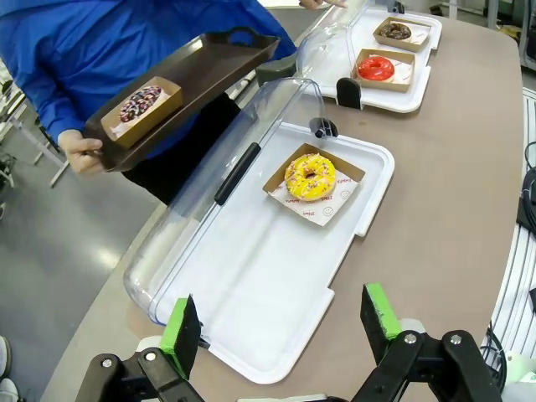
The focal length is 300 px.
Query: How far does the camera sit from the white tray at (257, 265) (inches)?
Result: Measured from the camera, the white tray at (257, 265) is 20.1 inches away.
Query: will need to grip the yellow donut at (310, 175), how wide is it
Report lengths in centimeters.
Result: The physical width of the yellow donut at (310, 175) comes out to 9.2 centimeters.
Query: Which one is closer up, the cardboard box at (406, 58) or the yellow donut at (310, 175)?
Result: Between the cardboard box at (406, 58) and the yellow donut at (310, 175), the lens is nearest to the yellow donut.
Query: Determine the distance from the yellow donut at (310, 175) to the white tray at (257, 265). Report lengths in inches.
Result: In the real scene, the yellow donut at (310, 175) and the white tray at (257, 265) are separated by 7.5 inches, point to point.
